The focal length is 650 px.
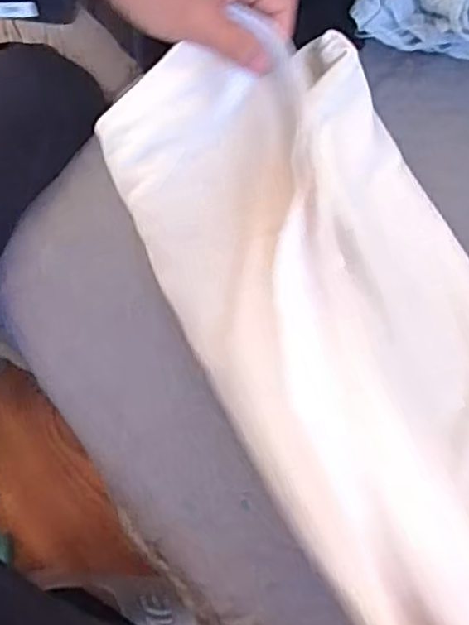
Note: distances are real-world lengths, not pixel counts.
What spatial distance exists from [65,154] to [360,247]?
0.806 feet

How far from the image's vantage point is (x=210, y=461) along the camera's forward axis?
49.3 cm

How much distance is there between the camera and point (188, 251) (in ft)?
1.43

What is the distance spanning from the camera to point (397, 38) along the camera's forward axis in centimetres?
51.2

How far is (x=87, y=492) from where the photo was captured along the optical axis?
84.7 centimetres

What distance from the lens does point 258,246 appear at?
1.275 ft

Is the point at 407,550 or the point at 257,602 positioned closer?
the point at 407,550

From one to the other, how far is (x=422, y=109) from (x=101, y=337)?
1.077 feet

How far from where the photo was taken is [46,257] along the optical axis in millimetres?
500

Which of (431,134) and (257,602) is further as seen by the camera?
(431,134)

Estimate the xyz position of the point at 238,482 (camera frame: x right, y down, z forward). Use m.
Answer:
(-0.001, 0.115, 0.490)

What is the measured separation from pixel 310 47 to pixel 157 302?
0.792ft

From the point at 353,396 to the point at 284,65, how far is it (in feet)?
0.63

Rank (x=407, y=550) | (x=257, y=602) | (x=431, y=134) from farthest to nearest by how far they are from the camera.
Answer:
1. (x=431, y=134)
2. (x=257, y=602)
3. (x=407, y=550)

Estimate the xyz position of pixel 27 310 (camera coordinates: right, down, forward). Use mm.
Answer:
(-163, -3, 502)

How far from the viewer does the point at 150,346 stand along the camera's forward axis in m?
0.49

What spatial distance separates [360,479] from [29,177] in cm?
32.9

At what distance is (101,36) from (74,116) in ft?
0.37

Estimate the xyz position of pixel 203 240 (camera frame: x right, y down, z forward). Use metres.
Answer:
(-0.022, -0.049, 0.426)

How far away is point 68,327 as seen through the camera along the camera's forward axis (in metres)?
0.50

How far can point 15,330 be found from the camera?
51.1cm

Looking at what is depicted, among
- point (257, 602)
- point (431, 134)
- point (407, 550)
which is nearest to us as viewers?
point (407, 550)
